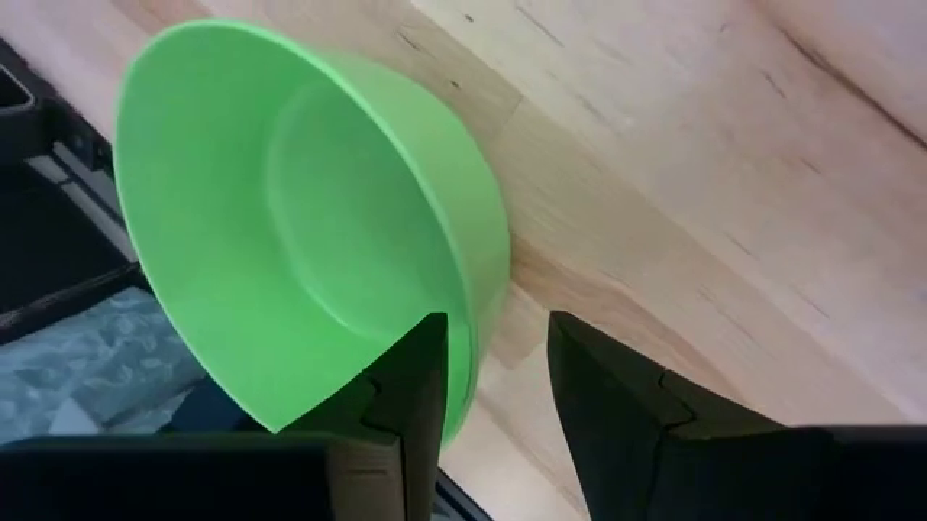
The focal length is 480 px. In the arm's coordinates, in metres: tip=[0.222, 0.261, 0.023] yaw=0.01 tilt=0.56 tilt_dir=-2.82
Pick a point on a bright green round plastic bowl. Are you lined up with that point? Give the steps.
Bright green round plastic bowl: pixel (310, 197)
Spot straight below the gripper: (555, 278)
Error right in the picture ~ -0.087 m
Error up in the picture ~ 0.007 m
Picture right, in the arm's axes = (cos(yaw), sin(yaw)) = (cos(0.01), sin(0.01)) = (1.000, 0.010)
Picture up, in the arm's axes = (-sin(yaw), cos(yaw)) = (-0.010, 1.000)
Move = error right * picture right + error up * picture up = -0.087 * (1.000, 0.010) + 0.007 * (-0.010, 1.000) = (-0.087, 0.006) m
Goal = tip + move = (0.222, 0.261) + (-0.087, 0.006) = (0.135, 0.267) m
Length of the move = sqrt((-0.087)**2 + 0.006**2) = 0.087 m
Lined up (within 0.02 m)? 0.087 >= 0.02, so no
